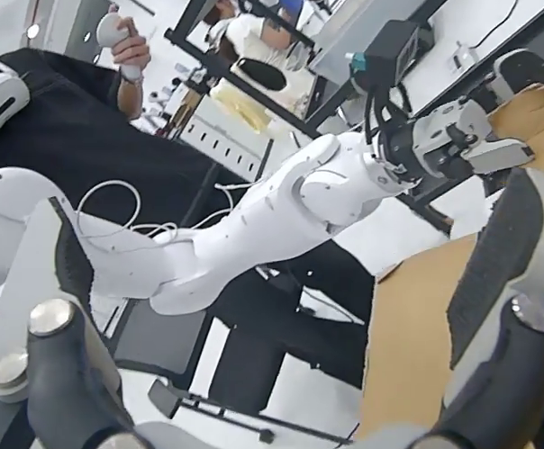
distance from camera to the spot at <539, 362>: 0.067 m
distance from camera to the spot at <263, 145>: 2.538 m
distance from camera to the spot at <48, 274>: 0.094 m
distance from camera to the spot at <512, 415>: 0.064 m
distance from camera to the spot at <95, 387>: 0.075 m
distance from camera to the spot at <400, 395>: 0.288 m
